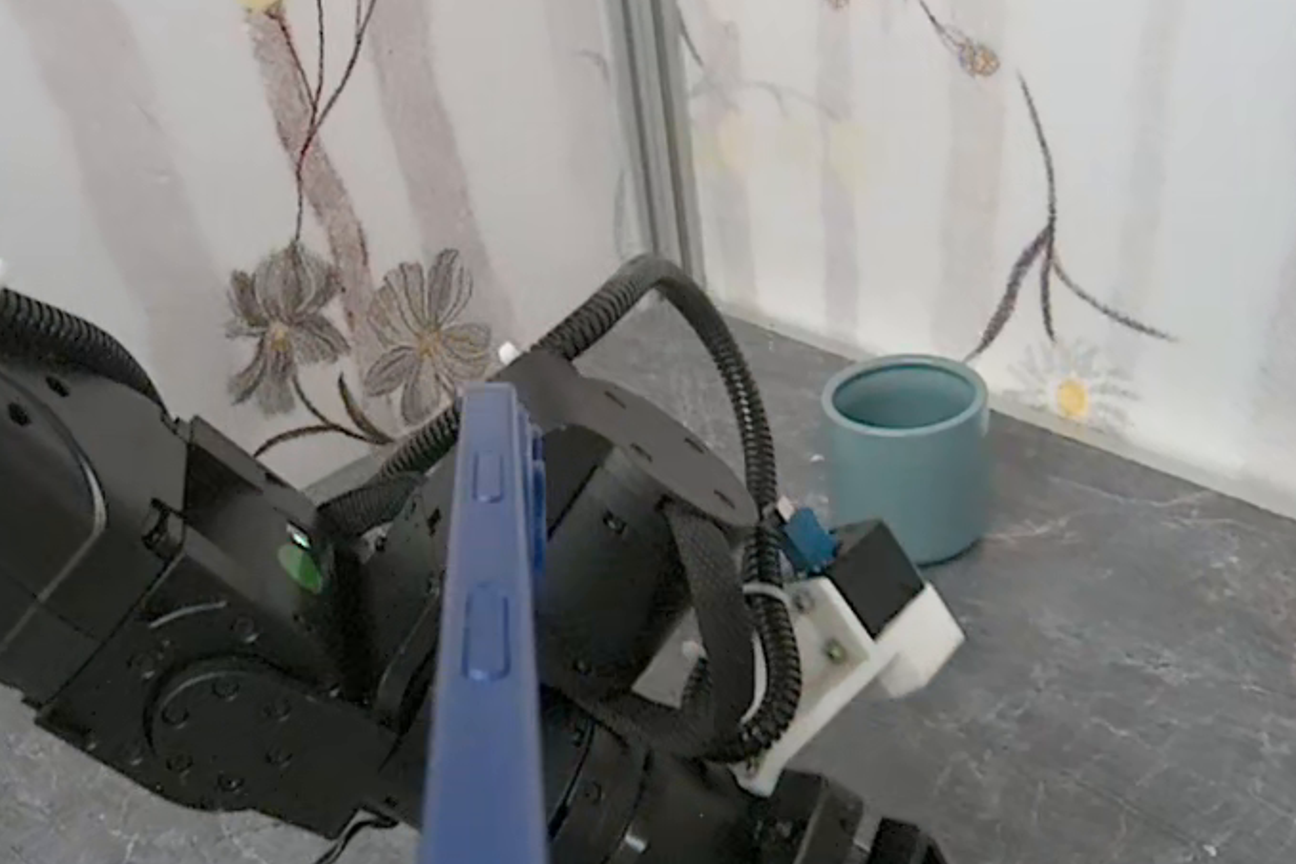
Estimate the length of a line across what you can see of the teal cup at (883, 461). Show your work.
Real size ≈ 7.2 cm
Edge pixels: (825, 463), (987, 458)
Apparent size = √((987 − 825)² + (463 − 458)²) = 162 px
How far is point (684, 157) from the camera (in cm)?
92.4
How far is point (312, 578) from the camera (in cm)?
33.3
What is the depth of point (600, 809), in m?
0.348
